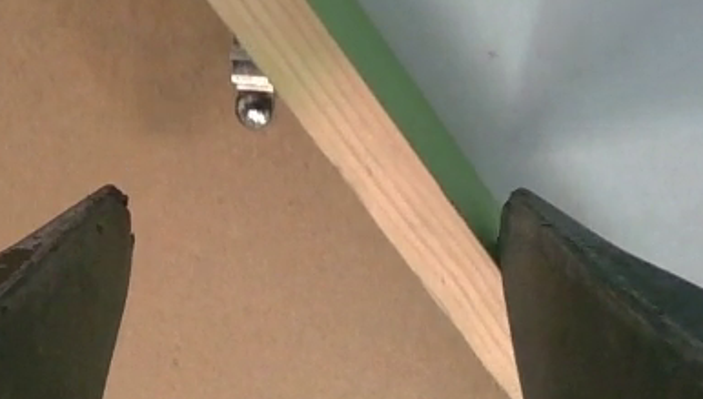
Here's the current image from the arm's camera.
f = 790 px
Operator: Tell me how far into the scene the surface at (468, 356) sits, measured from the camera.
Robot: Depth: 18.1 cm.
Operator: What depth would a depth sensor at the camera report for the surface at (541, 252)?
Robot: I'd say 12.3 cm.
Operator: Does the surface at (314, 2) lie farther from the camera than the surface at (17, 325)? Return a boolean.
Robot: true
